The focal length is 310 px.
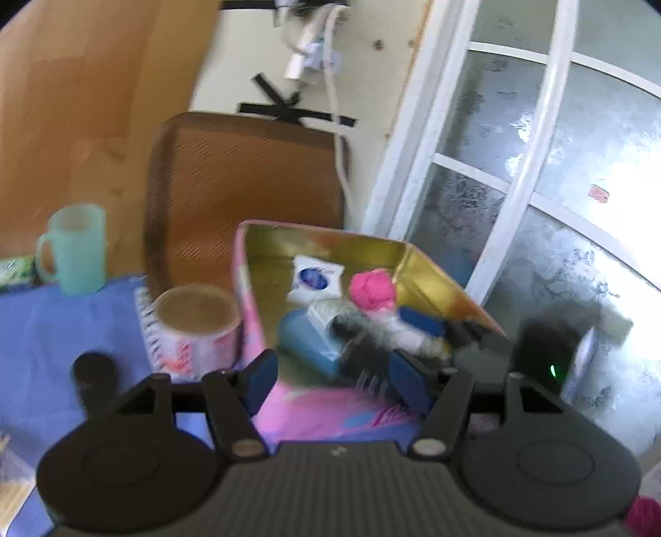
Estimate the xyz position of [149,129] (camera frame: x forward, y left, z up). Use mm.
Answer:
(330, 262, 215)

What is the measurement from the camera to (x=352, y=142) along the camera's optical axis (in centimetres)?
55.7

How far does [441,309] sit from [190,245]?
0.402 m

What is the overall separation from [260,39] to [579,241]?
1.872 ft

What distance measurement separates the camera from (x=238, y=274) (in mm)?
318

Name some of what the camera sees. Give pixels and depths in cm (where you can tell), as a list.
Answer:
- pink soft ball (372, 287): 41.5 cm
- teal mug (74, 248): 26.4 cm
- round tin (194, 326): 24.2 cm
- white packet (316, 279): 44.4 cm
- glass door (537, 185)

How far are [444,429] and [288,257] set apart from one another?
0.440 meters

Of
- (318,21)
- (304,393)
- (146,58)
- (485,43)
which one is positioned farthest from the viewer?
(485,43)

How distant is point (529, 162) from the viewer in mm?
390

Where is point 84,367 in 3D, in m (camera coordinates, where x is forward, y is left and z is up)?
(0.197, 0.226, -0.074)

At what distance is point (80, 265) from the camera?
281 mm

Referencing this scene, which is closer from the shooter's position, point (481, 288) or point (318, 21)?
point (318, 21)

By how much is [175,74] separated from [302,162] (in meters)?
0.256

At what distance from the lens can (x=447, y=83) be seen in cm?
51.0

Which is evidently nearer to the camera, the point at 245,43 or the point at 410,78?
the point at 245,43

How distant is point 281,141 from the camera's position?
1.452 ft

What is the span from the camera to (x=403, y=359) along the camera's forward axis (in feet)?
0.438

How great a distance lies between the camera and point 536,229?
416 millimetres
